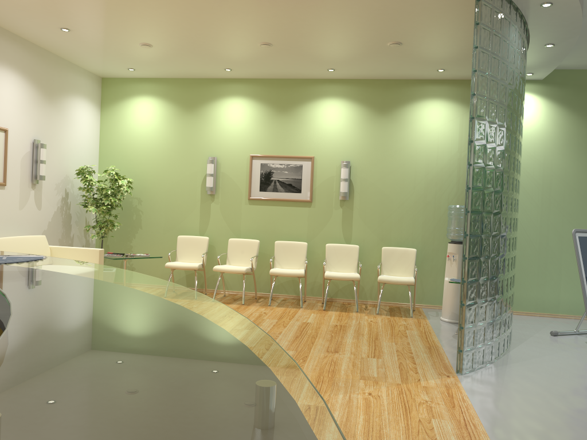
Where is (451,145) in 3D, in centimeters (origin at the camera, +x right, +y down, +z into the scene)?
(230, -109, 739)

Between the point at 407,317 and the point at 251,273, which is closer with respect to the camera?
the point at 407,317

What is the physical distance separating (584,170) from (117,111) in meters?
7.07

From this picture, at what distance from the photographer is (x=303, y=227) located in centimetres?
774

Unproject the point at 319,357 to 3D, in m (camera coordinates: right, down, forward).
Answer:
(0.24, 1.27, 4.69)

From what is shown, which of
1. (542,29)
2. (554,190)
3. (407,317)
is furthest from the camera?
(554,190)

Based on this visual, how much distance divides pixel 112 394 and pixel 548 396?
13.7ft

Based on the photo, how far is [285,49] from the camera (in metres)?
6.35

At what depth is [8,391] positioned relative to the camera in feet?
1.75

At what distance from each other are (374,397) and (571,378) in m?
1.94

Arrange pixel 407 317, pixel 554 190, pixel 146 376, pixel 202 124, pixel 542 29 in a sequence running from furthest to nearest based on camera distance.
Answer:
pixel 202 124 → pixel 554 190 → pixel 407 317 → pixel 542 29 → pixel 146 376

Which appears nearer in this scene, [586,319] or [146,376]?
[146,376]

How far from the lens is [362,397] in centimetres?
371

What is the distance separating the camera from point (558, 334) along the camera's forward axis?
6022mm

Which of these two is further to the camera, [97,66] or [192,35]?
[97,66]

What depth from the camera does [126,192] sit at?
817 cm

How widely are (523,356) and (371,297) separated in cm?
277

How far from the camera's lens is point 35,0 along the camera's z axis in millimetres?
5146

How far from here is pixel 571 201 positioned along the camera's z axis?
7144 millimetres

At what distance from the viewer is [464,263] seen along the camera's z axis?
4.36m

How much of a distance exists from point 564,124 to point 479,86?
11.8 feet

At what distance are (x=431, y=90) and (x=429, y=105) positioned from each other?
21 cm

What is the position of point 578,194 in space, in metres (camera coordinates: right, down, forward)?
(3.99, -0.36, 7.13)
